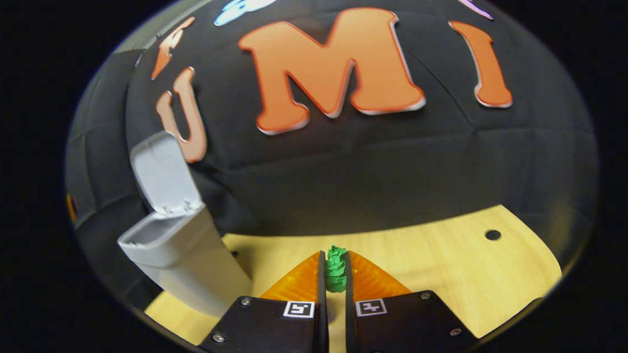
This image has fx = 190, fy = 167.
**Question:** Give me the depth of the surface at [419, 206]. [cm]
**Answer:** roughly 42.2 cm

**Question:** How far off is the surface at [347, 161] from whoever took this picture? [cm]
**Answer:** roughly 40.7 cm

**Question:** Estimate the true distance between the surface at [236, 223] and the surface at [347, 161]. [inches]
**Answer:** roughly 17.5 in

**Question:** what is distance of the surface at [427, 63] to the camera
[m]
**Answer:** roughly 0.263 m

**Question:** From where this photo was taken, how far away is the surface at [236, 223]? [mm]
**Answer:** roughly 573 mm

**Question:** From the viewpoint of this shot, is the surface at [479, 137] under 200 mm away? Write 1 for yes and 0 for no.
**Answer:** 0

